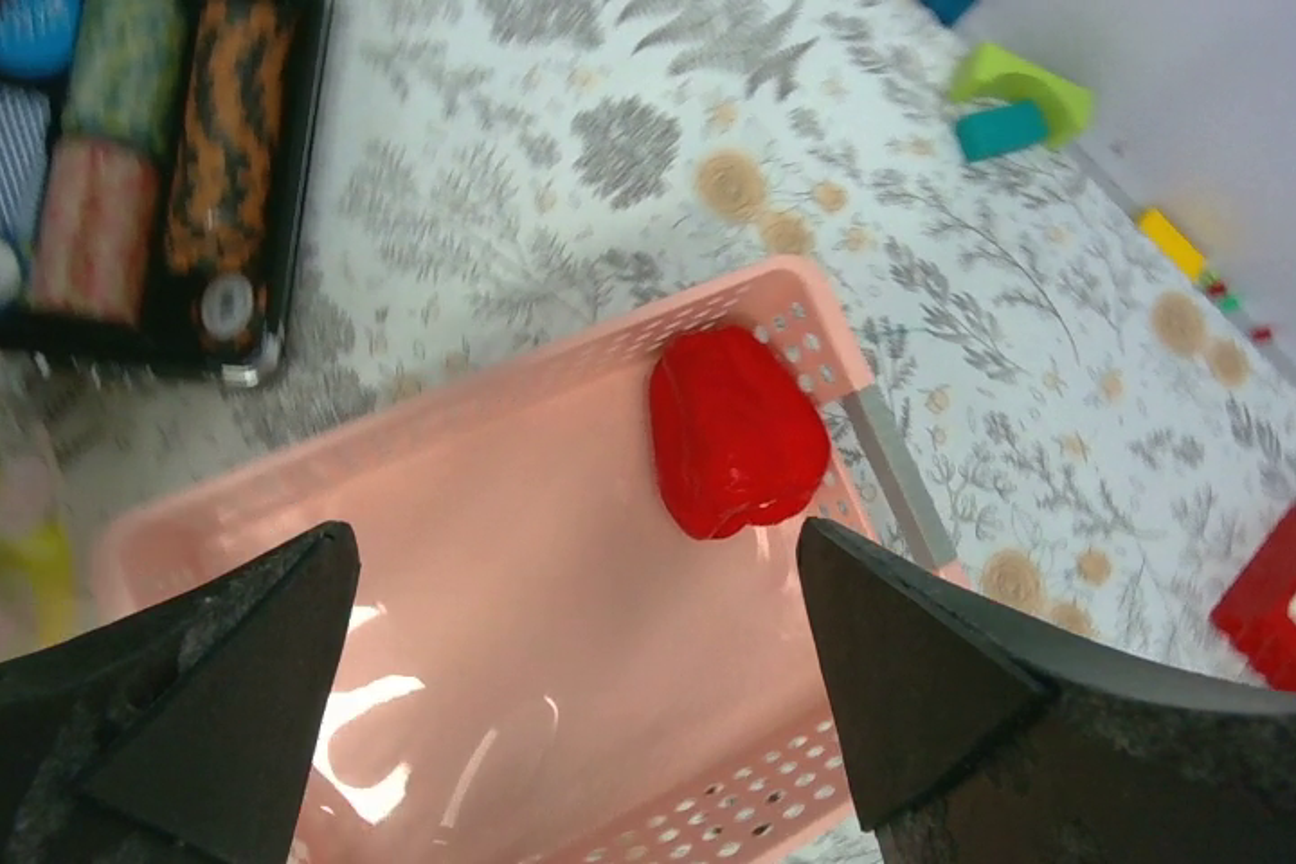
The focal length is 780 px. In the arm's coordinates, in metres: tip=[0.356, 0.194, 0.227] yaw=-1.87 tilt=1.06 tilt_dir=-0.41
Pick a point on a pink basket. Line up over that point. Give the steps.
Pink basket: at (580, 715)
Where the gripper would land: (489, 561)
Error right in the image ≈ 0.043 m
Error up in the image ≈ -0.071 m
Image right, in the arm's axes = (cos(yaw), sin(yaw)) = (cos(-1.87), sin(-1.87)) = (-0.295, -0.956)
Image up, in the arm's axes = (-sin(yaw), cos(yaw)) = (0.956, -0.295)
Move = error right × image right + error up × image up = 0.043 × (-0.295, -0.956) + (-0.071) × (0.956, -0.295) = (-0.081, -0.020) m
New position = tip + move = (0.356, 0.194) + (-0.081, -0.020) = (0.275, 0.174) m
Length of the move = √((-0.081)² + (-0.020)²) = 0.083 m
Lined up before moving (within 0.02 m)? 0.083 ≥ 0.02, so no
